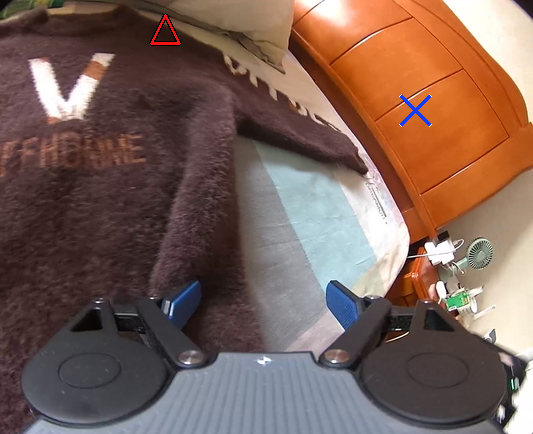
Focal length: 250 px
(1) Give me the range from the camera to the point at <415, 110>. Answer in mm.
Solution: About 587 mm.
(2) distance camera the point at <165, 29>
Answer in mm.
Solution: About 271 mm.
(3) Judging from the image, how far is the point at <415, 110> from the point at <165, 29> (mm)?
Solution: About 690 mm.
